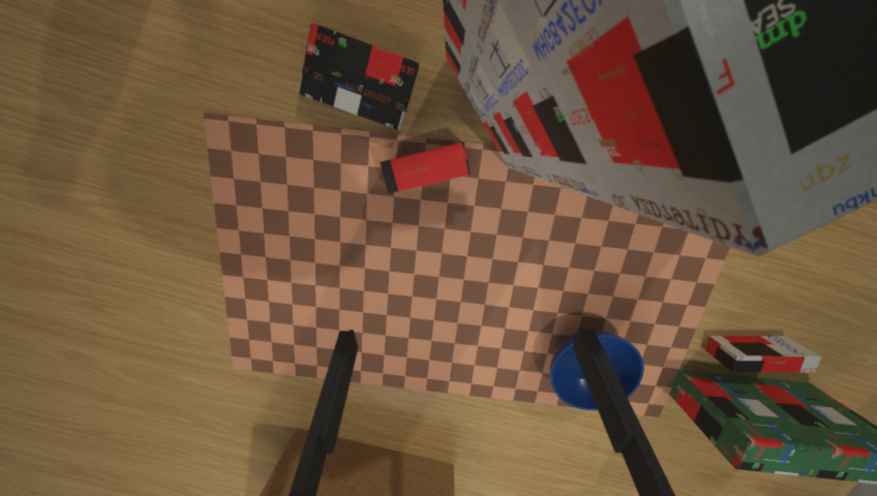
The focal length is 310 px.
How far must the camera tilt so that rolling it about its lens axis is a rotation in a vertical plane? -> 72°
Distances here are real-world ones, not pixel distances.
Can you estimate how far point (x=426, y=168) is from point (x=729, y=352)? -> 9.7 in
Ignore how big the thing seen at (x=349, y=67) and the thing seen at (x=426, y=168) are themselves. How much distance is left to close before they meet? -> 0.6 in
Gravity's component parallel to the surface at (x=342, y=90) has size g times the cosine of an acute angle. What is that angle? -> 90°
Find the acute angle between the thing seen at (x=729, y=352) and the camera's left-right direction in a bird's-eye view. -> 1°
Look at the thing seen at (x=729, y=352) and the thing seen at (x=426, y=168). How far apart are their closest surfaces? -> 8.8 in
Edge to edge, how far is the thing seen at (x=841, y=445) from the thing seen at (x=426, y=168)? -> 9.0 in
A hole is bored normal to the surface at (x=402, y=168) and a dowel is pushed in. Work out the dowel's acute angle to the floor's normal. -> 0°
